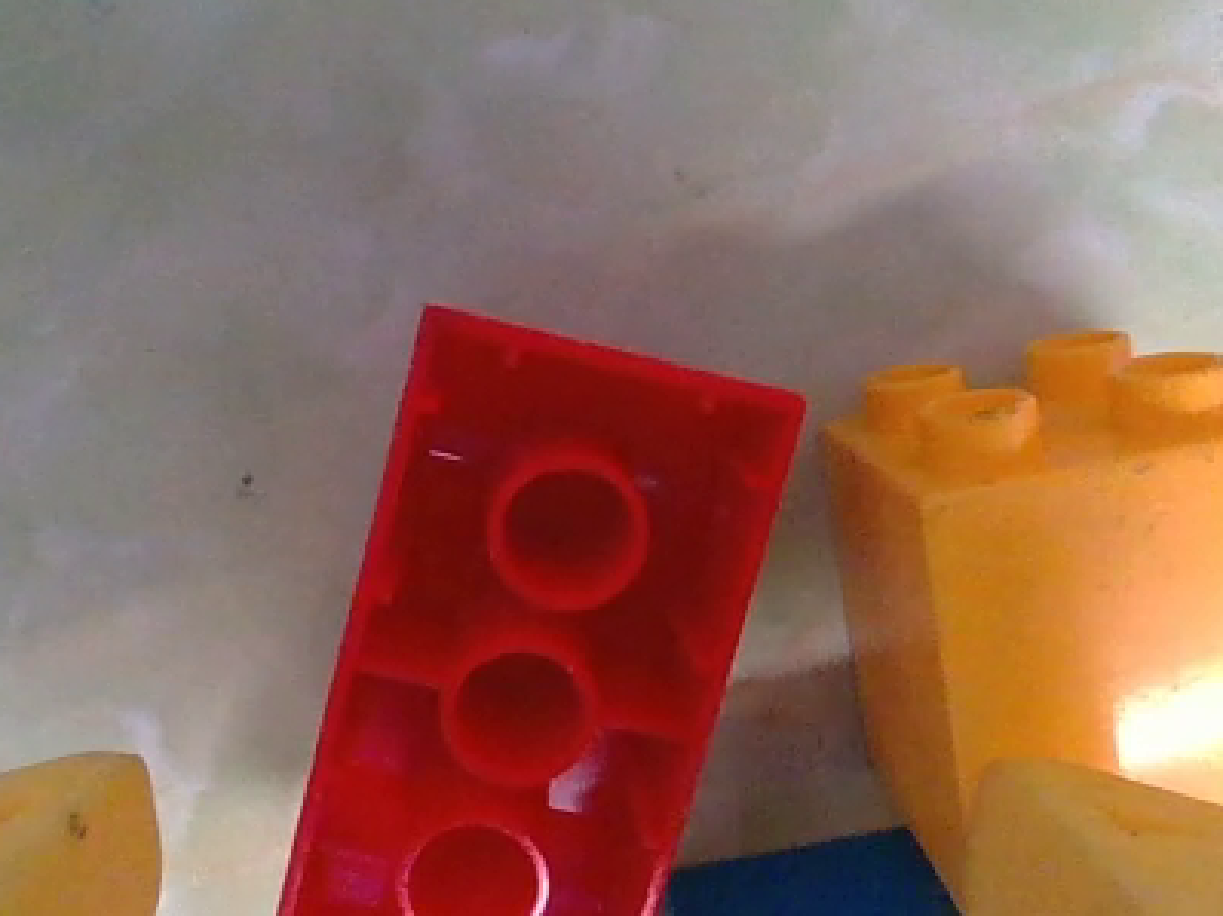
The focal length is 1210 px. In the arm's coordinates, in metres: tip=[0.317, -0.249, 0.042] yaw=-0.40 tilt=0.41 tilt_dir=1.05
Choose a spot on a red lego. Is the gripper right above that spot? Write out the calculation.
Red lego: at (580, 494)
Going straight down, the gripper lands at: (558, 705)
Error right in the image ≈ 0.002 m
Error up in the image ≈ 0.017 m
Image right, in the arm's axes = (cos(yaw), sin(yaw)) = (cos(-0.40), sin(-0.40)) = (0.921, -0.389)
Image up, in the arm's axes = (-sin(yaw), cos(yaw)) = (0.389, 0.921)
Move = error right × image right + error up × image up = 0.002 × (0.921, -0.389) + 0.017 × (0.389, 0.921) = (0.008, 0.015) m
New position = tip + move = (0.317, -0.249) + (0.008, 0.015) = (0.325, -0.234) m
Length of the move = √(0.008² + 0.015²) = 0.017 m
Lined up (within 0.02 m)? 0.017 < 0.02, so yes
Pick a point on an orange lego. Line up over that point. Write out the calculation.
Orange lego: at (1089, 556)
Going straight down, the gripper lands at: (558, 705)
Error right in the image ≈ 0.040 m
Error up in the image ≈ 0.016 m
Image right, in the arm's axes = (cos(yaw), sin(yaw)) = (cos(-0.40), sin(-0.40)) = (0.921, -0.389)
Image up, in the arm's axes = (-sin(yaw), cos(yaw)) = (0.389, 0.921)
Move = error right × image right + error up × image up = 0.040 × (0.921, -0.389) + 0.016 × (0.389, 0.921) = (0.043, -0.001) m
New position = tip + move = (0.317, -0.249) + (0.043, -0.001) = (0.360, -0.250) m
Length of the move = √(0.043² + (-0.001)²) = 0.043 m
Lined up already (within 0.02 m)? 0.043 ≥ 0.02, so no
